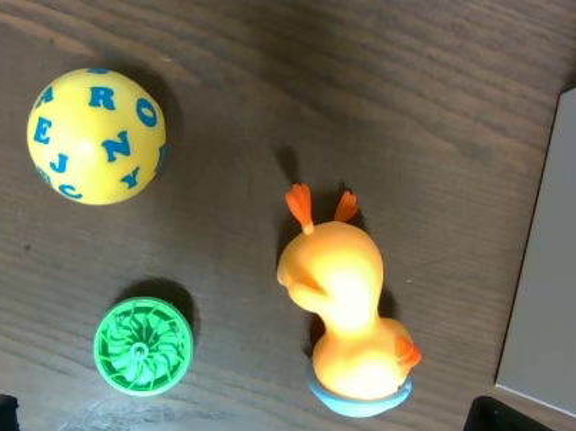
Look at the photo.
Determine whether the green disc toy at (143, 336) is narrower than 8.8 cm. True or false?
True.
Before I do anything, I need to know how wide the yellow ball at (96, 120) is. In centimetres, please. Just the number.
6.2
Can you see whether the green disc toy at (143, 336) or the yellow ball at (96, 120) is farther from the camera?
green disc toy
